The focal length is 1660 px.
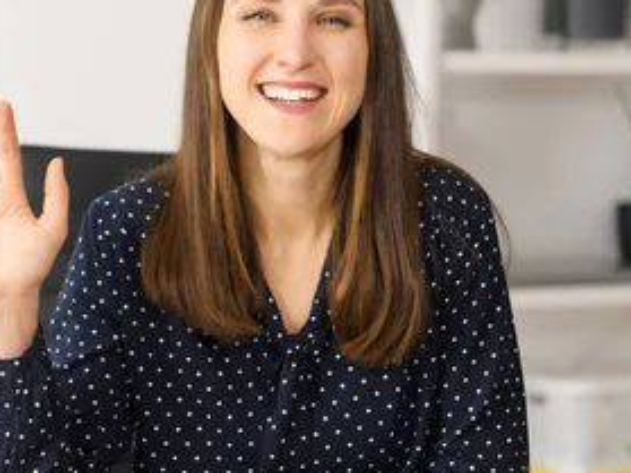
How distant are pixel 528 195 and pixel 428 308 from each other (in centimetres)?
138

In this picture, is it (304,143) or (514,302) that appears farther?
(514,302)

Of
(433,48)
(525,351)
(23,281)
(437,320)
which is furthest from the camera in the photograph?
(525,351)

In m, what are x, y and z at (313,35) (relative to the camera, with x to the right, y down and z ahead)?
(0.00, -0.20, 1.69)

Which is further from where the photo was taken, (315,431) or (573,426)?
(573,426)

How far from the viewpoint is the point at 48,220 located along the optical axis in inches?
58.2

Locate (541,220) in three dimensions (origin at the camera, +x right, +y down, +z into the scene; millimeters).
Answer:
(413, -29, 3056)

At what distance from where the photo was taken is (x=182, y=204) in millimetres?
1742

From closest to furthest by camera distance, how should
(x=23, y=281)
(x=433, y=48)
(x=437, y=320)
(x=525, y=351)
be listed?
(x=23, y=281), (x=437, y=320), (x=433, y=48), (x=525, y=351)

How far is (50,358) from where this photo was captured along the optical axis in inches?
63.6

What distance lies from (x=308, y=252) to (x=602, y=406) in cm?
114

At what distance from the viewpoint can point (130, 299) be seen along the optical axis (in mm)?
1704

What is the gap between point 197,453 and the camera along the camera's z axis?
172 cm

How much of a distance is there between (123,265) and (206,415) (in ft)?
0.58

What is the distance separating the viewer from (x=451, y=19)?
2736 mm

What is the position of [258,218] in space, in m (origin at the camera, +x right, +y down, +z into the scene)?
(-0.06, -0.02, 1.77)

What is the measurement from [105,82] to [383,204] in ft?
3.65

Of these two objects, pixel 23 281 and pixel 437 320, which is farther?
pixel 437 320

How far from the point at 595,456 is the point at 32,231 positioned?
1.52 meters

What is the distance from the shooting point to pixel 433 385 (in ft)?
5.64

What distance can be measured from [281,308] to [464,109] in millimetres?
1324

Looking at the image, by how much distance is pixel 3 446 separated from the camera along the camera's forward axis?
1545 mm

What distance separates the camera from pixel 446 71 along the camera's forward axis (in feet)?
8.63
